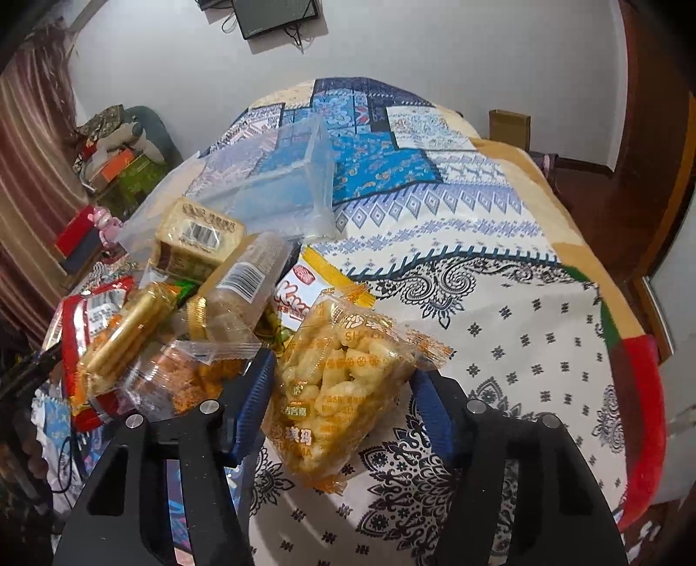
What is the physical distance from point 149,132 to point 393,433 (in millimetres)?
1917

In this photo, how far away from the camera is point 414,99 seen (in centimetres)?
50.4

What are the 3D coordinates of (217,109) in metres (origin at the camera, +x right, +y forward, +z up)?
(-0.721, 1.204, 1.058)

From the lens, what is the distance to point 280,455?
0.325ft

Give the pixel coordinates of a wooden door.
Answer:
(653, 131)

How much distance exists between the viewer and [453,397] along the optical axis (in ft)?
0.259

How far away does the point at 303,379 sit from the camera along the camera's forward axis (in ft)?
0.338

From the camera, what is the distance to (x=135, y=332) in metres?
0.124

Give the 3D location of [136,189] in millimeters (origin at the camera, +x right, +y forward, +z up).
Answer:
(-1206, 1178, 589)

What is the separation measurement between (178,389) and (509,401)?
6.97 inches

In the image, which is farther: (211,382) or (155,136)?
(155,136)

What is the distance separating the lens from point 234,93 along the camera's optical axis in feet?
3.733

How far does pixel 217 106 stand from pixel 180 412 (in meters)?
1.683

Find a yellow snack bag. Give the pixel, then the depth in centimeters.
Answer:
(313, 279), 16.2 centimeters

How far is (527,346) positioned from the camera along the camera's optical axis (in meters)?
0.120

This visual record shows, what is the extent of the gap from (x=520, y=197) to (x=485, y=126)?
4.601 ft

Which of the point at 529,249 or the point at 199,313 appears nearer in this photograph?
the point at 199,313

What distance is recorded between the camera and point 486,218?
0.205 m

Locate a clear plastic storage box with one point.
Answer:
(279, 183)

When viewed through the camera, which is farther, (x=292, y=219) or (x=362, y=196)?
(x=362, y=196)

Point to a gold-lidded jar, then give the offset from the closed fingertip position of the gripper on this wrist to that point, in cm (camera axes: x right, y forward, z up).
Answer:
[239, 288], offset (-5.7, 1.5, 3.7)
